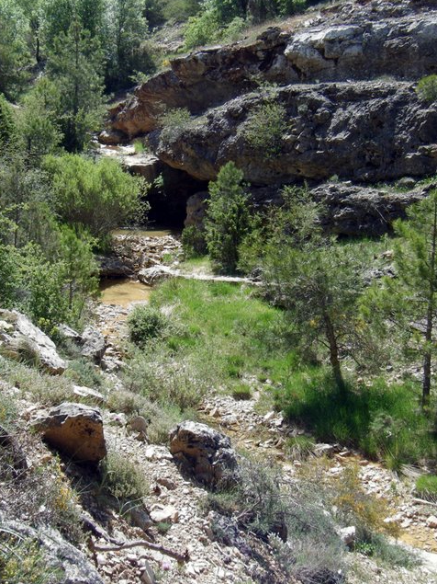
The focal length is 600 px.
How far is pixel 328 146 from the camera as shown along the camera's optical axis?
829 inches

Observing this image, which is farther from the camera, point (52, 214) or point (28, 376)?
point (52, 214)

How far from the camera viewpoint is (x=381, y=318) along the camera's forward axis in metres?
11.4

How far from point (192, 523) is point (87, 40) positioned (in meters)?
34.6

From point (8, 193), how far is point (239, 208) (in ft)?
26.8

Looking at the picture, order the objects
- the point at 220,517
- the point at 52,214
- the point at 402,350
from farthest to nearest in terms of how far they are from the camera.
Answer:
the point at 52,214 → the point at 402,350 → the point at 220,517

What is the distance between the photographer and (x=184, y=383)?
1198 cm

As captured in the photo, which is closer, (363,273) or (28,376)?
(28,376)

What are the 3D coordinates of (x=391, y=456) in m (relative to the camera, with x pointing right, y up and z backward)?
(3.02, -2.86, -10.80)

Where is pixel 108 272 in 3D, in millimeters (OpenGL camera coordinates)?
(-4075, 728, -22055)

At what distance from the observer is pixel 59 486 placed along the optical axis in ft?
15.5

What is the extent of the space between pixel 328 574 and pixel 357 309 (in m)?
6.73

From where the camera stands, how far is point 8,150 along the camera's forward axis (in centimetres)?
2075

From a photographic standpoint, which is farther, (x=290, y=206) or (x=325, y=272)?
(x=290, y=206)

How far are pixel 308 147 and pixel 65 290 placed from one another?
36.4 feet

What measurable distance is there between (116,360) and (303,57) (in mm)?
15950

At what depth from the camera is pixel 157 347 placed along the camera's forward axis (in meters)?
14.4

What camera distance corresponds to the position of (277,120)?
22140 mm

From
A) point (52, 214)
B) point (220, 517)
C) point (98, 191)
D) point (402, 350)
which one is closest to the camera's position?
point (220, 517)

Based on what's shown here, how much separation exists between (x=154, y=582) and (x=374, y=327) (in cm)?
776

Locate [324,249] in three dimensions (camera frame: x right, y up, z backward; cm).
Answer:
(215, 87, -1228)

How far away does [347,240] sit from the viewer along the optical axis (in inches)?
752

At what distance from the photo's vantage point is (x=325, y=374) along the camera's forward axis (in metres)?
13.0
